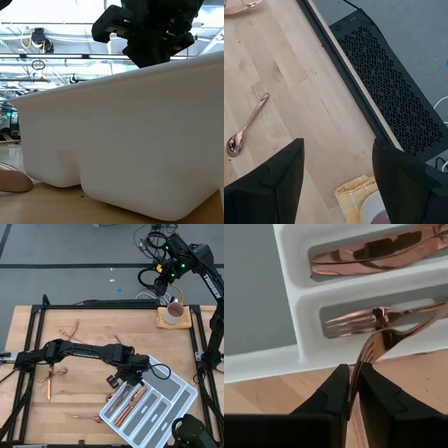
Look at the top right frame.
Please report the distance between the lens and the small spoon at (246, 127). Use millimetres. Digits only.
447

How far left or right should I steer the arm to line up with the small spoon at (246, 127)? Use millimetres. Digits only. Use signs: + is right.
-170

